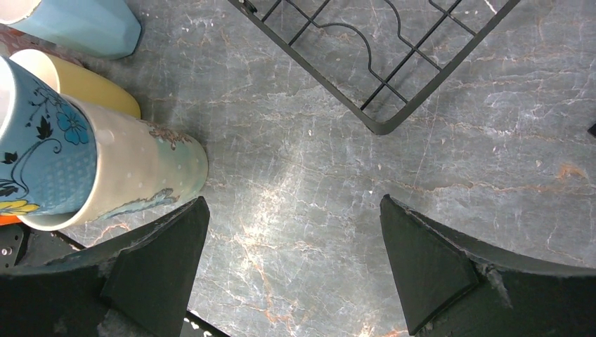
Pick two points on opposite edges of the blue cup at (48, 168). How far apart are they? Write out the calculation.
Physical size: about 7.6 cm
Edges: (48, 86), (48, 214)
Size in pixels = 214 - 86 = 128 px
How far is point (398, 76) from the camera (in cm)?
27.2
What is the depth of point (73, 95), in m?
0.262
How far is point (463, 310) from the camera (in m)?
0.076
